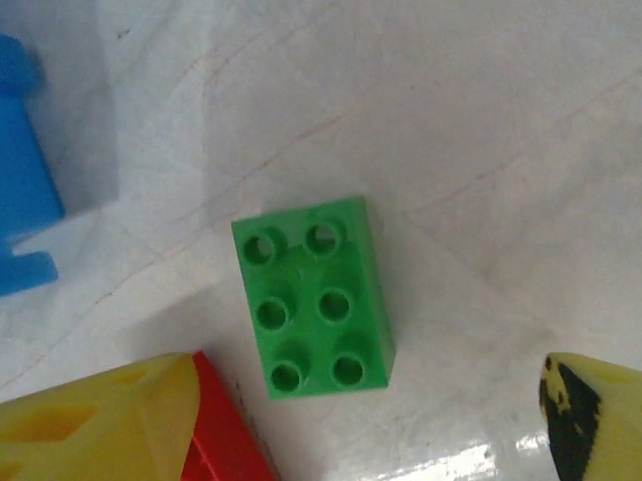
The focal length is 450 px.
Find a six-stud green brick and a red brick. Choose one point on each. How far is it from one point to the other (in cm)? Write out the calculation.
Six-stud green brick: pixel (313, 298), depth ≈ 11.0 cm
Red brick: pixel (229, 429), depth ≈ 12.9 cm
Gap in the image plane ≈ 5.0 cm
Depth gap = 12.9 − 11.0 = 1.9 cm
Distance = √(gap in the image plane² + depth gap²) = √(5.0² + 1.9²) = 5.3 cm
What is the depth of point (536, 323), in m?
0.12
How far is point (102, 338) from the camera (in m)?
0.14
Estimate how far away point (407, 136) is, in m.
0.12
